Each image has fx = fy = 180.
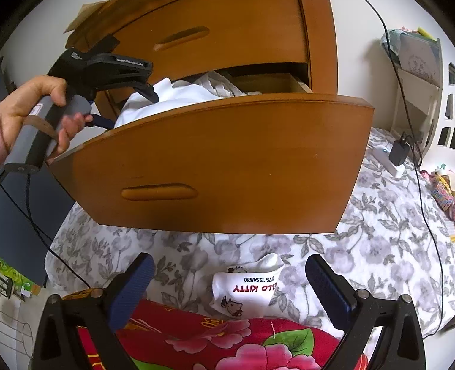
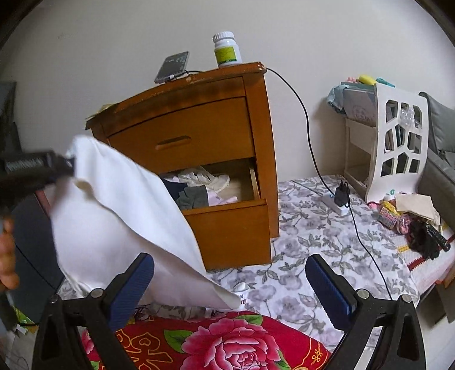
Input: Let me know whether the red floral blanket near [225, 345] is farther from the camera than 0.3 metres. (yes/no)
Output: No.
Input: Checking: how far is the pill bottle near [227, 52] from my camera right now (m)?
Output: About 0.340 metres.
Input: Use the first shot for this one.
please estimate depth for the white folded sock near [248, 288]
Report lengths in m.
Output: About 0.227 metres.
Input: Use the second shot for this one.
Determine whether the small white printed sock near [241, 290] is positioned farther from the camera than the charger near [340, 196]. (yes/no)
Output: No.
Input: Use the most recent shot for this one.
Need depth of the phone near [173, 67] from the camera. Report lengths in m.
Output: About 0.393 metres.
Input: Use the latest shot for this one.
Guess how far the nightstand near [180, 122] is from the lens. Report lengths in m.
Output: About 0.410 metres.
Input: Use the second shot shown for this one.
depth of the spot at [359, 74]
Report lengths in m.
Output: About 0.581 metres.
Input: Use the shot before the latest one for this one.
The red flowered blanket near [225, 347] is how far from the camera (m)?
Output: About 0.100 metres.
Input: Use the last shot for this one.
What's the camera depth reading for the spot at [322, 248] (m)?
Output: About 0.467 metres.
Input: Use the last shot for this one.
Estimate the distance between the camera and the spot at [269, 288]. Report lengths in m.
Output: About 0.400 metres.
